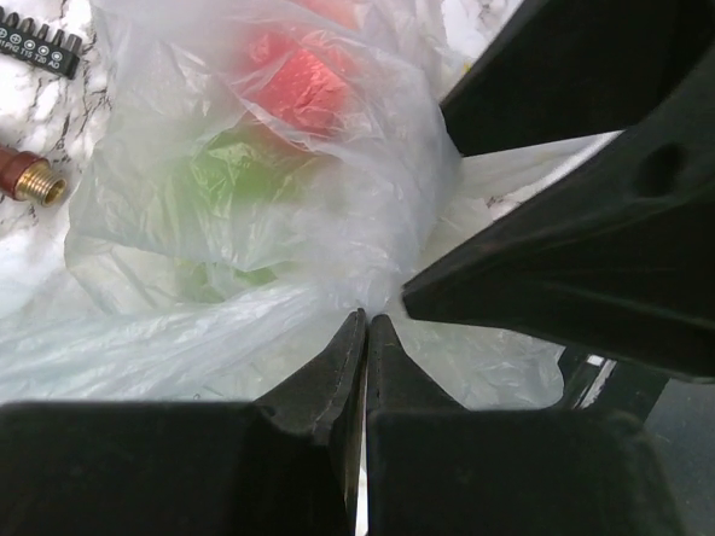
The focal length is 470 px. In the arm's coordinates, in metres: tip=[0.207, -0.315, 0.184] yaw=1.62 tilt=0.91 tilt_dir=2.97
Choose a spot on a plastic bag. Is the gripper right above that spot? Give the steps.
Plastic bag: pixel (269, 217)
Going straight down, the gripper lands at: (313, 297)
Offset right in the picture ≈ -0.030 m
Offset up in the picture ≈ 0.040 m
Picture right, in the arm's axes = (cos(yaw), sin(yaw)) = (cos(1.62), sin(1.62)) = (-0.049, 0.999)
Picture up, in the arm's axes = (-sin(yaw), cos(yaw)) = (-0.999, -0.049)
Move = offset right * picture right + offset up * picture up = -0.030 * (-0.049, 0.999) + 0.040 * (-0.999, -0.049) = (-0.038, -0.032) m
Goal = tip + move = (0.207, -0.315) + (-0.038, -0.032) = (0.169, -0.347) m
Distance to move = sqrt((-0.038)^2 + (-0.032)^2) = 0.050 m
Lined up (within 0.02 m)? 0.050 >= 0.02, so no
